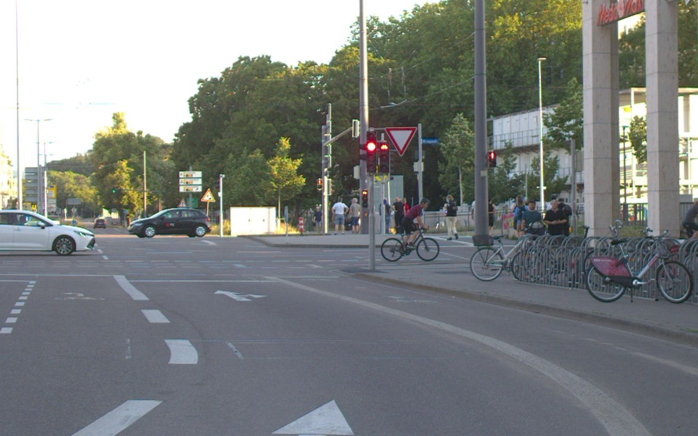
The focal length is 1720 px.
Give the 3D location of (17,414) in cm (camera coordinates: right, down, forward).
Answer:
(-218, 128, 1135)

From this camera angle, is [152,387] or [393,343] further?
[393,343]

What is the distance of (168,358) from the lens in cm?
1572

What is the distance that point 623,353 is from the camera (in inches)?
680

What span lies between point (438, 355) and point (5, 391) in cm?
498

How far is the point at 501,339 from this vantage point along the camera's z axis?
61.7ft

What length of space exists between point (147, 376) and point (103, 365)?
0.97 meters

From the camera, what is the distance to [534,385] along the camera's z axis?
13.7 m

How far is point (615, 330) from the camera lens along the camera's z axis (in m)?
20.8

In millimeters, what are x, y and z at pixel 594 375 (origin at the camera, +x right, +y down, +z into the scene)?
(2094, 1333, 14671)

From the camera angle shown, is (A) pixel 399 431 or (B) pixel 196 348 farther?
(B) pixel 196 348

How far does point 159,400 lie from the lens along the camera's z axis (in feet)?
40.7

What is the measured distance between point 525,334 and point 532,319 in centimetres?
320

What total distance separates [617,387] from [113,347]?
5521 mm

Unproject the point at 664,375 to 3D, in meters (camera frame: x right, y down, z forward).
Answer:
(2.71, 1.35, 14.77)

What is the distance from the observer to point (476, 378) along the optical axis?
14.3m

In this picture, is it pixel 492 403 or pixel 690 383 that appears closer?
pixel 492 403

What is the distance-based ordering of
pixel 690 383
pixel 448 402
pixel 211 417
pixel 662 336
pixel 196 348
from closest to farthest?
pixel 211 417 → pixel 448 402 → pixel 690 383 → pixel 196 348 → pixel 662 336

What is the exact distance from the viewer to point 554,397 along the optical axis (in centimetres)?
1284

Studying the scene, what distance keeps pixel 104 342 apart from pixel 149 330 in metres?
1.78

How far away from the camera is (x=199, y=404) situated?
12.1m

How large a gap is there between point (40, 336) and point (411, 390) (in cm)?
633

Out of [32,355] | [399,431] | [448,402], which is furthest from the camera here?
[32,355]
